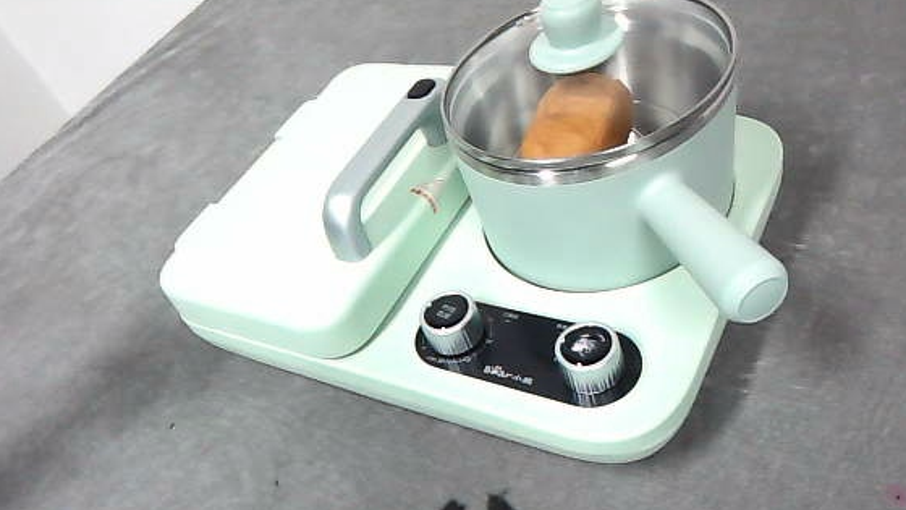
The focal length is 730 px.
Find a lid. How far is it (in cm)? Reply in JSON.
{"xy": [589, 75], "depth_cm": 37.6}
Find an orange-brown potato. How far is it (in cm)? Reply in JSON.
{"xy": [578, 115], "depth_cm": 37.9}
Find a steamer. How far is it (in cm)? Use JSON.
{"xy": [599, 206], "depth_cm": 36.0}
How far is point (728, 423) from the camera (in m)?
0.400
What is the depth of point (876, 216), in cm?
46.1
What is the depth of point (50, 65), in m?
1.368
